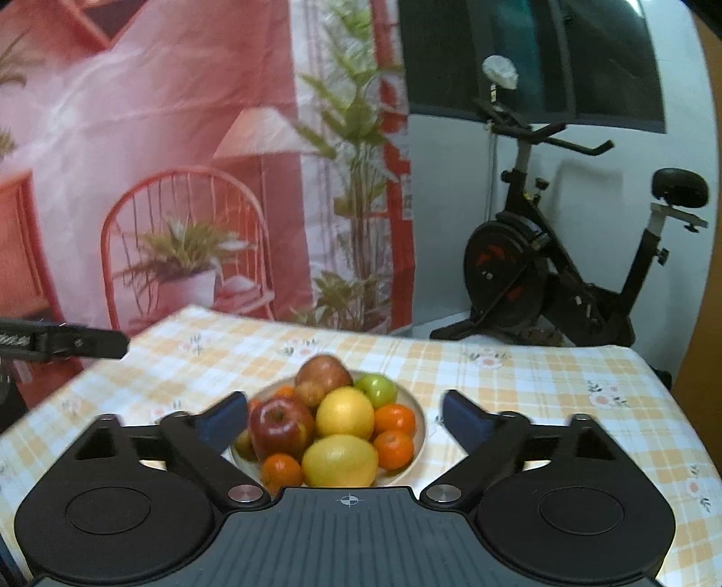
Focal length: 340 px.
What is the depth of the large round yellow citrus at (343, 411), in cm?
31.0
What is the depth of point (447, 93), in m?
1.397
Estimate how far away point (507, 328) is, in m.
1.327
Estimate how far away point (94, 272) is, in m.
0.582
